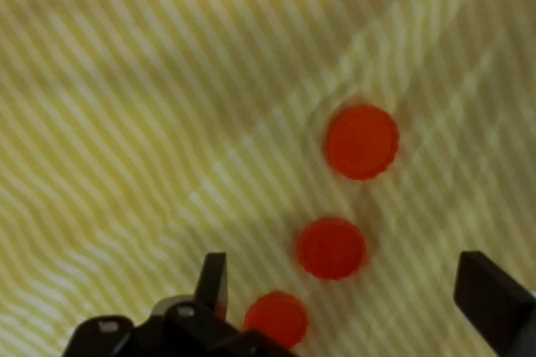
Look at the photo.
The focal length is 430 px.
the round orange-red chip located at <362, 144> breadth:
30 mm.
